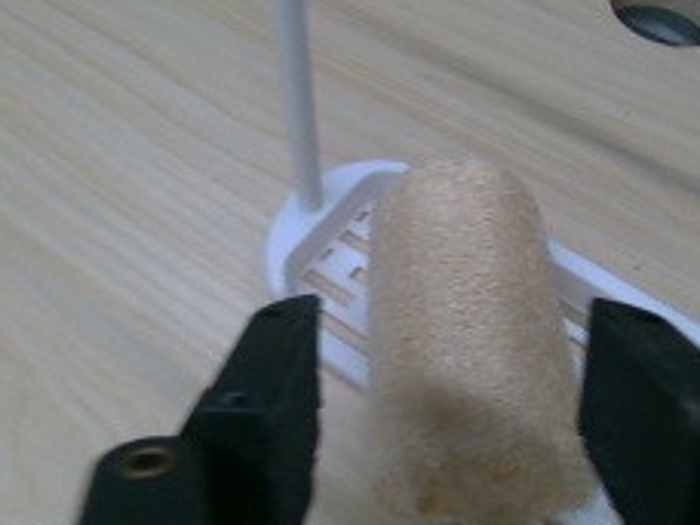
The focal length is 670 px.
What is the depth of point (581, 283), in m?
0.19
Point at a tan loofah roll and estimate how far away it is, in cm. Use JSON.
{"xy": [483, 468], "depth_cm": 13.7}
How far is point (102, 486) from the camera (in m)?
0.06
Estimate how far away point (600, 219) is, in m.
0.22
